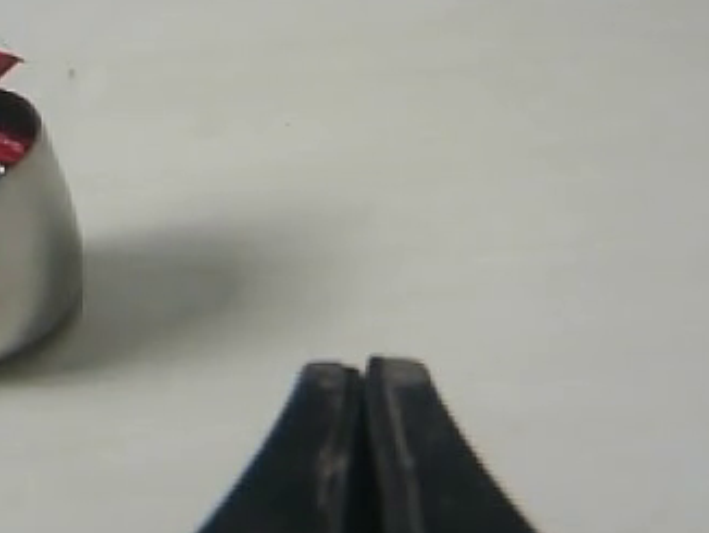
Prompt: Could you work out the distance between the point at column 18, row 481 and the point at column 283, row 157, in millimeters? Roughly is fine.
Response: Approximately 176 mm

Prompt: In this image, is the point at column 166, row 360 over 700 mm away from the camera?
Response: No

Prompt: Check whether the distance from the camera to the point at column 525, row 312 exceeds 200 mm.
Response: Yes

Prompt: Estimate depth: the point at column 486, row 29. (in millimeters) Roughly is fine.
Response: Approximately 530 mm

Prompt: Find the distance between the point at column 383, row 307 and the point at column 486, row 29. (in millimeters) Roughly is fine.
Response: Approximately 205 mm

Prompt: The point at column 383, row 307 or the point at column 283, row 157: which one is nearer the camera?
Response: The point at column 383, row 307

Prompt: I'm trying to tell which is farther from the camera, the point at column 94, row 186 or the point at column 18, row 481.
Response: The point at column 94, row 186

